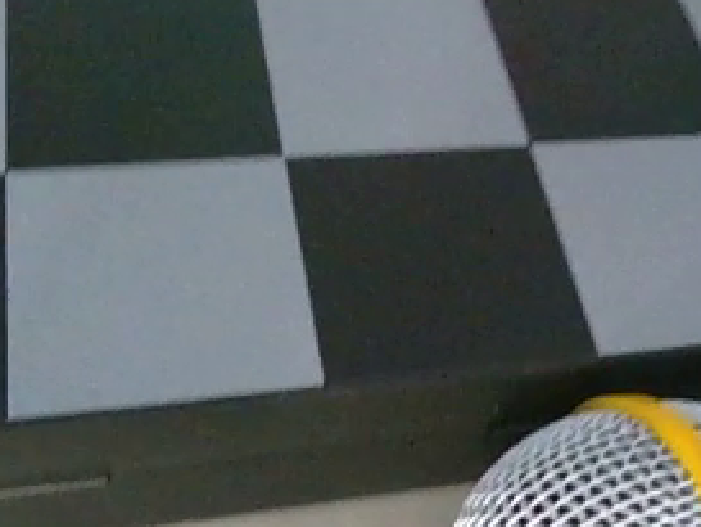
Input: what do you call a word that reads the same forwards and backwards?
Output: a palindrome
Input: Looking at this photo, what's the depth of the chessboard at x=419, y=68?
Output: The camera is 6.8 in from the chessboard at x=419, y=68.
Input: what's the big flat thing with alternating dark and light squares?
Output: a checkerboard
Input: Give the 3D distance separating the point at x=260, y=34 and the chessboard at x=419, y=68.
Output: approx 1.1 in
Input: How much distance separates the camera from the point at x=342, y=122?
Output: Depth: 6.4 in.
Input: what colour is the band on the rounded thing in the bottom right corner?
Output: yellow
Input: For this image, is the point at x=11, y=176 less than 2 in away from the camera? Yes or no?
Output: no
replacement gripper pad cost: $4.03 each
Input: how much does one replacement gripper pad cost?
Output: One replacement gripper pad costs $4.03.
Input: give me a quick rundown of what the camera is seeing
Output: A board with dark and pale grey squares fills most of the view, with its dark side edge facing the camera. At the bottom right there's part of a rounded, silvery mesh-like object with a yellow band. A strip of light surface shows along the bottom.
